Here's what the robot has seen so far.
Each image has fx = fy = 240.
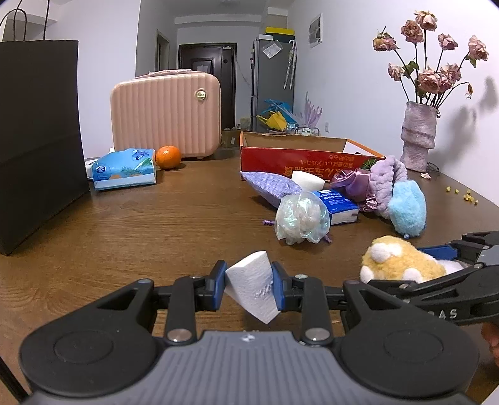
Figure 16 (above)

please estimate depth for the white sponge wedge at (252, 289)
12.8 centimetres
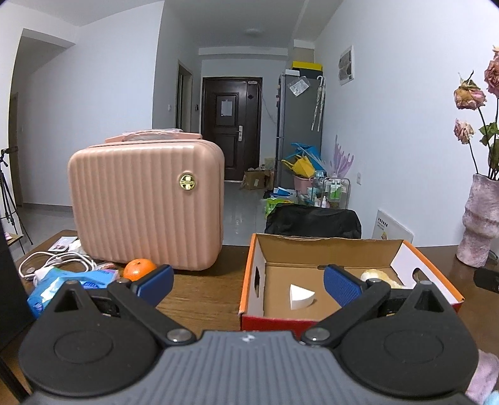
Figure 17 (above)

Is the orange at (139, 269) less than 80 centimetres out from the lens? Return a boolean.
True
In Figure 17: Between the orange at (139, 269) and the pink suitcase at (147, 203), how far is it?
11.0 centimetres
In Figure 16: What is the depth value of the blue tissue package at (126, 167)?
41.8 centimetres
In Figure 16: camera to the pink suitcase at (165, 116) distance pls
55.8 centimetres
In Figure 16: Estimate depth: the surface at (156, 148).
58.9 centimetres
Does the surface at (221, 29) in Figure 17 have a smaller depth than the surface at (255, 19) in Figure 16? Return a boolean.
True
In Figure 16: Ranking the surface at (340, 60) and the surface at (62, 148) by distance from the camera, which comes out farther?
The surface at (340, 60)
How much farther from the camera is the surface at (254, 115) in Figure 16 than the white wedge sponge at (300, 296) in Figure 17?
273.7 centimetres
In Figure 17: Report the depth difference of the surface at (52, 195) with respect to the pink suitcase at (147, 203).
220.9 centimetres
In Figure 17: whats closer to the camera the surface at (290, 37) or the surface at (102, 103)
The surface at (102, 103)
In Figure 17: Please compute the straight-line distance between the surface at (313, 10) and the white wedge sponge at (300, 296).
300.5 centimetres
